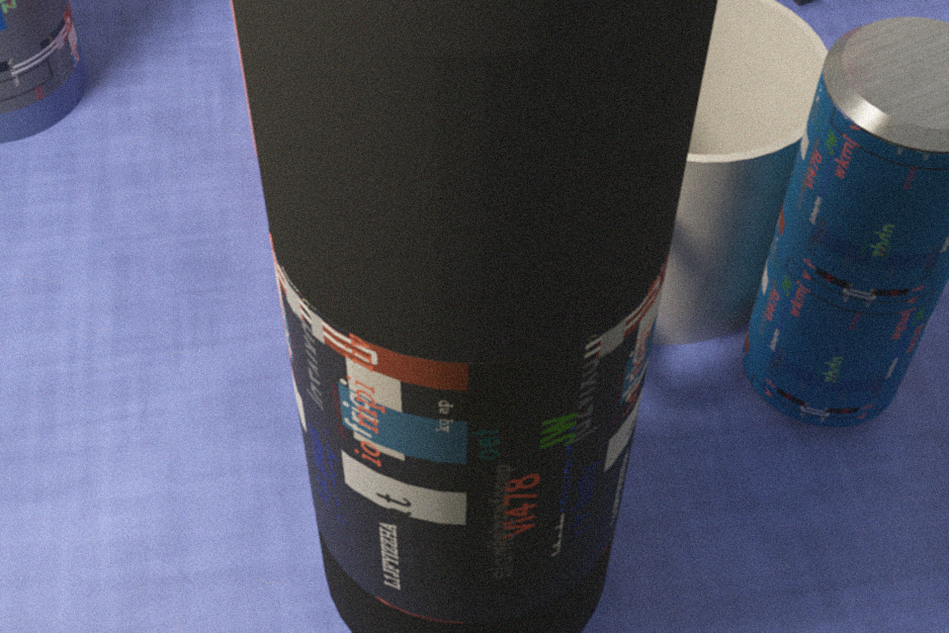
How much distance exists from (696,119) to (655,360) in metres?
0.097

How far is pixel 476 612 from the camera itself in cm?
34.0

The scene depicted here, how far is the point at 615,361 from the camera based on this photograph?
0.275 m

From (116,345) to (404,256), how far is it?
246mm

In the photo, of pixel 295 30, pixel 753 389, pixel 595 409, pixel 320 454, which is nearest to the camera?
pixel 295 30

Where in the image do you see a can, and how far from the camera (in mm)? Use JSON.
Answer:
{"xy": [858, 230], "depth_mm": 359}

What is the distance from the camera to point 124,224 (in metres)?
0.487

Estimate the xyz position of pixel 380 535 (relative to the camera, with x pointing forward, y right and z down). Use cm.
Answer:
(31.9, -2.3, 5.4)

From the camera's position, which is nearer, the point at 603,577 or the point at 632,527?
the point at 603,577

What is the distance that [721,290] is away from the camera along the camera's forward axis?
435mm

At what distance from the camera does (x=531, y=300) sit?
0.242m

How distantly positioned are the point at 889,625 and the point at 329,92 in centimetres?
26.5

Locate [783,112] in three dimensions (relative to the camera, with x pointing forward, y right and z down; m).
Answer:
(0.451, 0.107, -0.071)

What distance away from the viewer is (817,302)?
0.387 metres

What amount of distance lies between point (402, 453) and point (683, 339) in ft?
0.627

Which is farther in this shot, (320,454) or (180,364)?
(180,364)

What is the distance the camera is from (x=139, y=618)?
38.7 centimetres

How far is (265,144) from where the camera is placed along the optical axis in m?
0.241
